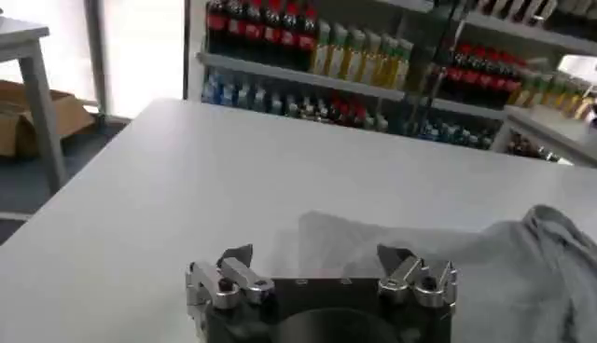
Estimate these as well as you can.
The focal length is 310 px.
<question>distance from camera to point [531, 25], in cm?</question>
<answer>It's about 132.1 cm away.</answer>
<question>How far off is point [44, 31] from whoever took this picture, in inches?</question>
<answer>Depth: 32.1 in.</answer>
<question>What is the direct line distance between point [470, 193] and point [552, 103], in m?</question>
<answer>Just about 1.418 m.</answer>
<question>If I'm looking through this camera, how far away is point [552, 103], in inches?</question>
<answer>About 57.6 in from the camera.</answer>
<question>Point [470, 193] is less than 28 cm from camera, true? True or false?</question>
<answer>false</answer>
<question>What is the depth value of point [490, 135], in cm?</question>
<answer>Roughly 158.6 cm from the viewpoint.</answer>
